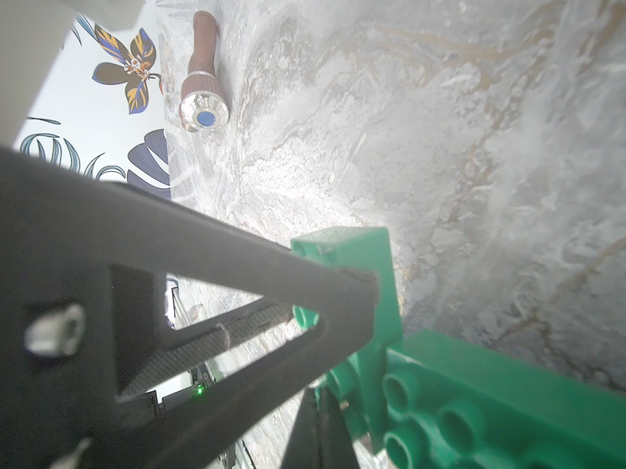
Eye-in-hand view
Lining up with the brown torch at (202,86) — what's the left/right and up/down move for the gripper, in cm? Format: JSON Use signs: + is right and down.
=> {"right_cm": -9.5, "down_cm": -9.3}
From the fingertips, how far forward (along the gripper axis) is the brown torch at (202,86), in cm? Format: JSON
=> {"estimate_cm": 18.3}
